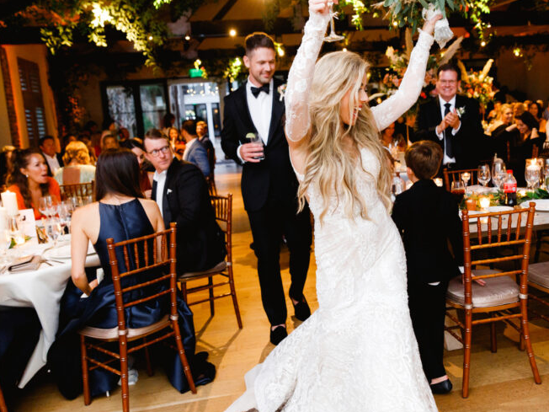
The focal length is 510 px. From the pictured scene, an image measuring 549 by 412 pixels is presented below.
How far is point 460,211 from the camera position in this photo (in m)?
3.18

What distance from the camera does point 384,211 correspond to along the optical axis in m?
2.14

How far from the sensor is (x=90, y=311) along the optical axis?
279cm

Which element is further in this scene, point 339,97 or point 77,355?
point 77,355

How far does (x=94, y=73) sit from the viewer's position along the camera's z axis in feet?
41.6

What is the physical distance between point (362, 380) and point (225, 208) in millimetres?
2347

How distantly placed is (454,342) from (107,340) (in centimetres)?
205

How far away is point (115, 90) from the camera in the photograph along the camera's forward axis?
15846 mm

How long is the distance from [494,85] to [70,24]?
43.2 ft

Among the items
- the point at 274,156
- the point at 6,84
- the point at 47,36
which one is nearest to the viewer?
the point at 274,156

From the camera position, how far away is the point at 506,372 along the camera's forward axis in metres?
2.79

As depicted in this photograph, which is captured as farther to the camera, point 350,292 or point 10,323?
point 10,323

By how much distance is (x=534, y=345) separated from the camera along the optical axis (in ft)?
10.1

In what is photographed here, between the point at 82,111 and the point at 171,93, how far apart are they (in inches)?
137

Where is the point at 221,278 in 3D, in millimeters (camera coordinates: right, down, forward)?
(-499, 701, 5048)

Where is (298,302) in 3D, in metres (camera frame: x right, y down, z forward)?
(0.17, 0.67, 3.58)

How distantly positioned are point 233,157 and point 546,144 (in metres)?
6.26

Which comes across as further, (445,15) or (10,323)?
(10,323)

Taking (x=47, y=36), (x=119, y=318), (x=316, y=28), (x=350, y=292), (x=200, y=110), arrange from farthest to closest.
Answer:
(x=200, y=110)
(x=47, y=36)
(x=119, y=318)
(x=350, y=292)
(x=316, y=28)

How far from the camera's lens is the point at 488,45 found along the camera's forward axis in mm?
12460

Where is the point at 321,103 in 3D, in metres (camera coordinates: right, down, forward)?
(0.18, -0.39, 1.93)

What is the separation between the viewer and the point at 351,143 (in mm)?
2076

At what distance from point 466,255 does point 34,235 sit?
105 inches
